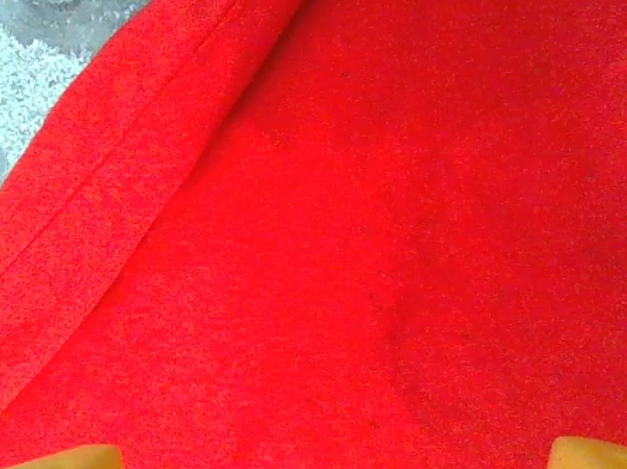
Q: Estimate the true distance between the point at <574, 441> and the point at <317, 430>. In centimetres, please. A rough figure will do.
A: roughly 10 cm
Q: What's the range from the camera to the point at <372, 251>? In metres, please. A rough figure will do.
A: roughly 0.14 m
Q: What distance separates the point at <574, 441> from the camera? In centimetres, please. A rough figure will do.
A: roughly 8 cm
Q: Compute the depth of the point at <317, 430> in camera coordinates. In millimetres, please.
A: roughly 168 mm
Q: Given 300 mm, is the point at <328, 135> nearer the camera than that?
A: yes
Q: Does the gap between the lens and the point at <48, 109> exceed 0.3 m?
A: no
